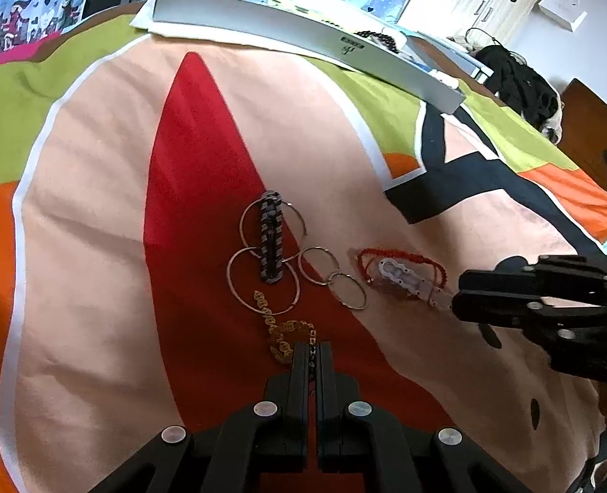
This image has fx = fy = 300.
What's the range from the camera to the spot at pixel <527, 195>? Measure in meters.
0.342
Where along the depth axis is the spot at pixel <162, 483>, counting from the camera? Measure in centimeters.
4.3
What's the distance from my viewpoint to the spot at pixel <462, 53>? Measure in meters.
0.768
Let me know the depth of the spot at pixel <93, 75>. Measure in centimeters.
13.7
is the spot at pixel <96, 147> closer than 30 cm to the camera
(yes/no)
yes
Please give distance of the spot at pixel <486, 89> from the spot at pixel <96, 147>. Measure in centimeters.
77.9
